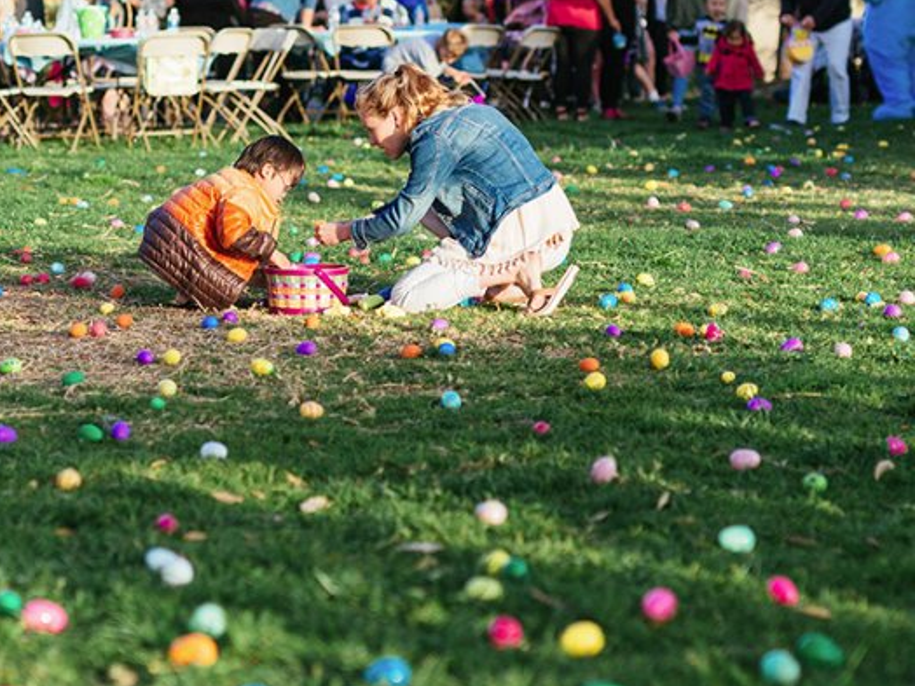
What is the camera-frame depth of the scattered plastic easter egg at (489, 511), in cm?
375.6
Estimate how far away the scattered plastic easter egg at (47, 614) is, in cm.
313.1
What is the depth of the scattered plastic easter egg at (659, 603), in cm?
316.4
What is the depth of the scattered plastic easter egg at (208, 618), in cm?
308.0
